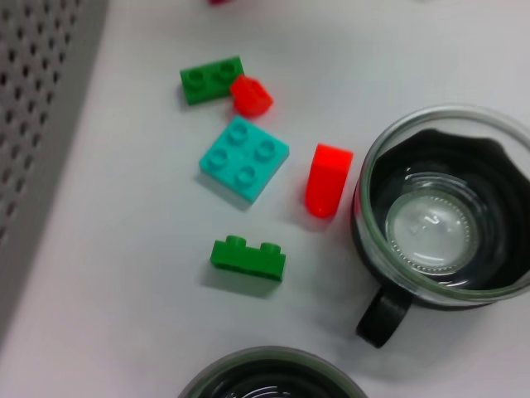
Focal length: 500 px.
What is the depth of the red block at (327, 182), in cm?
21.6
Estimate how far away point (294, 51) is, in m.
0.266
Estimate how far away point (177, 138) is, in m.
0.253
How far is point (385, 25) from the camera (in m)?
0.267
